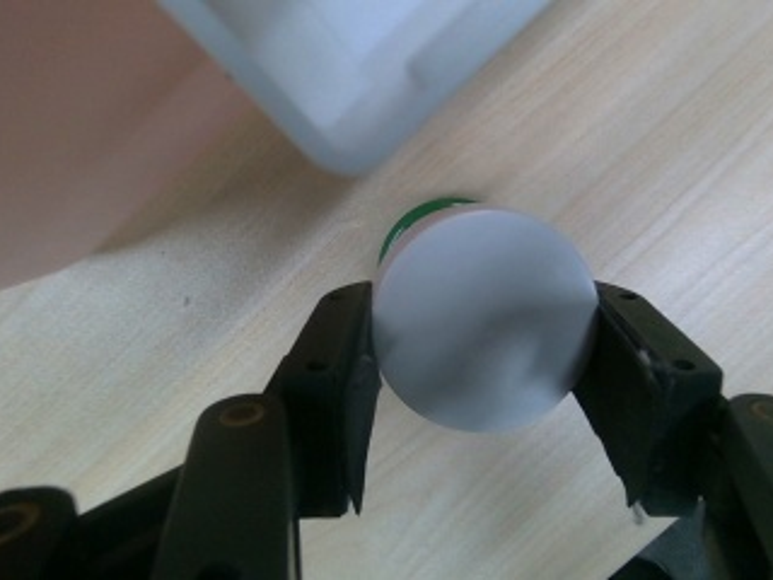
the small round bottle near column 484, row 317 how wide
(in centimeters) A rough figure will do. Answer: Probably around 4 centimeters.
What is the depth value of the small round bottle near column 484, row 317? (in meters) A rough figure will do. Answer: It's roughly 0.09 meters from the lens.
